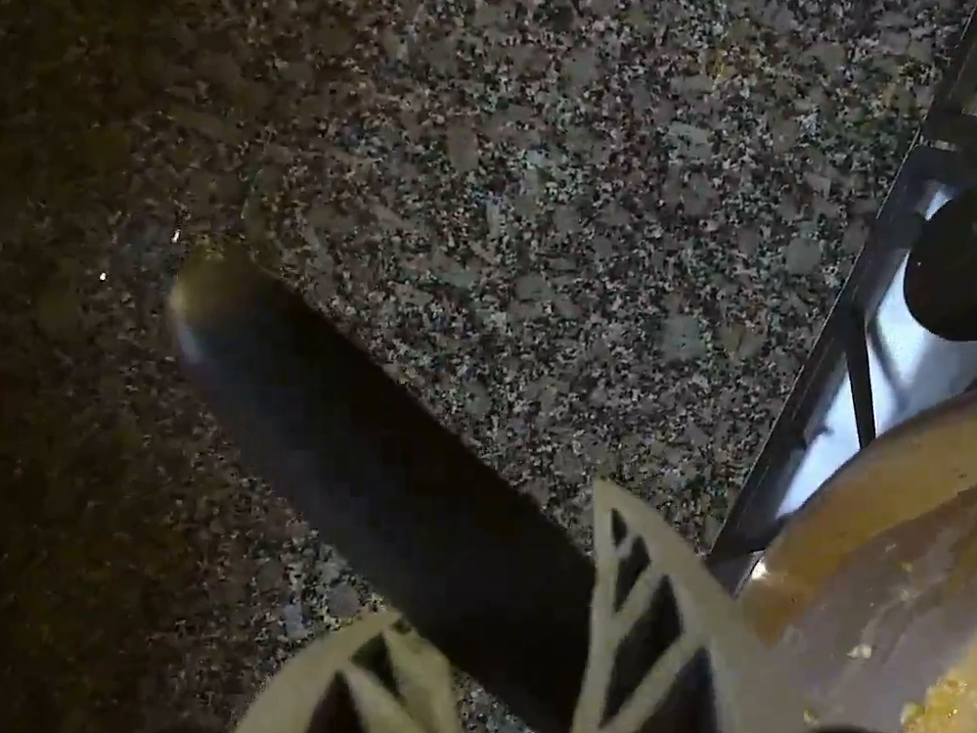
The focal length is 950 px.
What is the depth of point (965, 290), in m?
0.193
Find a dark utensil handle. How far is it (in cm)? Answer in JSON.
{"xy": [457, 543], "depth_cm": 10.7}
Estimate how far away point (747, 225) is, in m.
0.542
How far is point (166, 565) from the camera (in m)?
0.573
